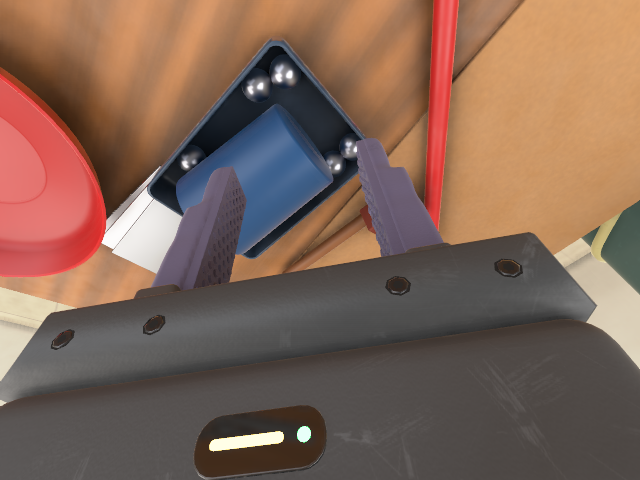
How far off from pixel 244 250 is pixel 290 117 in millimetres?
126

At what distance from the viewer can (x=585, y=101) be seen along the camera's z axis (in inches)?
11.75

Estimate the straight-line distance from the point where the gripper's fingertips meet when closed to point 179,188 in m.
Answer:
0.16

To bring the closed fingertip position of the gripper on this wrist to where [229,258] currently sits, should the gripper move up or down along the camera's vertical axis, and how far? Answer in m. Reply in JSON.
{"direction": "down", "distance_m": 0.039}

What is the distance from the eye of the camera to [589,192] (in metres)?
0.37

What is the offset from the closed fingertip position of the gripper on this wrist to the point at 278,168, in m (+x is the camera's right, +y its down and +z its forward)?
(-0.021, -0.022, 0.090)

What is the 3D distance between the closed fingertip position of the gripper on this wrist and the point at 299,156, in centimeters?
9.2

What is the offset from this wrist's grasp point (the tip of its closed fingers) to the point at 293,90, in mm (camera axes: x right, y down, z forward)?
(-13, -102, 132)

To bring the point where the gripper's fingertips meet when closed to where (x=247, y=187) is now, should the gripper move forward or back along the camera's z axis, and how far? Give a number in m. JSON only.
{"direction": "forward", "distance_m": 0.096}

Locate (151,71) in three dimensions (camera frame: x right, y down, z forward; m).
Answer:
(-0.145, -0.145, 0.270)

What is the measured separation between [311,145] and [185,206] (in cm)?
12.0

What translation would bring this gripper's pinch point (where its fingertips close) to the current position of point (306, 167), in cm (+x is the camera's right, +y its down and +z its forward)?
(0.0, -2.3, 9.2)

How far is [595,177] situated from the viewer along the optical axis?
0.36 m

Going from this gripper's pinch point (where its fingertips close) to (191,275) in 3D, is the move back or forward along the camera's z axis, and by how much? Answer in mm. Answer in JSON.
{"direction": "back", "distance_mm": 55}

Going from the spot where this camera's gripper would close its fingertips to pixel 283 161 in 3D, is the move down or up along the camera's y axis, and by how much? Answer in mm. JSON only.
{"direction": "up", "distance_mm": 27}

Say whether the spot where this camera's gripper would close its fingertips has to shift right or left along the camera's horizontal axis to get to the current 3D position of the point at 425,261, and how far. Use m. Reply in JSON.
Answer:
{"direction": "right", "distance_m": 0.032}

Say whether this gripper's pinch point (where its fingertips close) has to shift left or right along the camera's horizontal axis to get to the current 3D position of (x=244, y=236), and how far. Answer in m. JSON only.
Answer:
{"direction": "left", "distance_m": 0.055}

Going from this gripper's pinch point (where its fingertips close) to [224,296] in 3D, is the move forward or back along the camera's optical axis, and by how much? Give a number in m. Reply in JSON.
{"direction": "back", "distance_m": 0.082}

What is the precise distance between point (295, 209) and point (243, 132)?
0.07 metres

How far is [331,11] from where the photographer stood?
24.8cm
